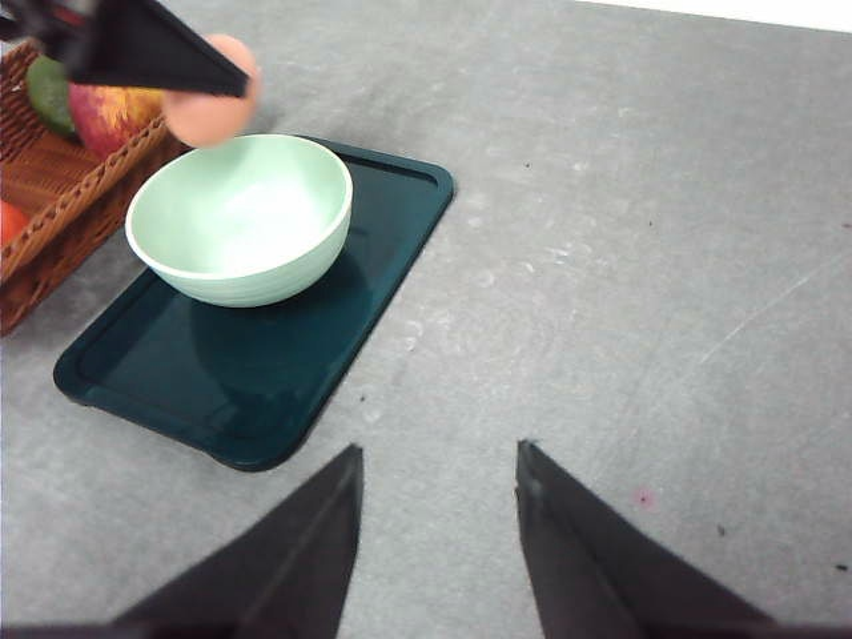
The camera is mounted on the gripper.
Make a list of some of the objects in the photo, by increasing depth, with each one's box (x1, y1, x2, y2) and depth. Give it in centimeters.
dark green tray: [55, 140, 453, 471]; 34.9 cm
brown wicker basket: [0, 43, 185, 335]; 37.4 cm
red tomato: [0, 200, 29, 246]; 37.8 cm
light green bowl: [125, 134, 353, 306]; 41.6 cm
red yellow apple: [68, 83, 162, 160]; 43.0 cm
green avocado: [25, 56, 76, 138]; 46.8 cm

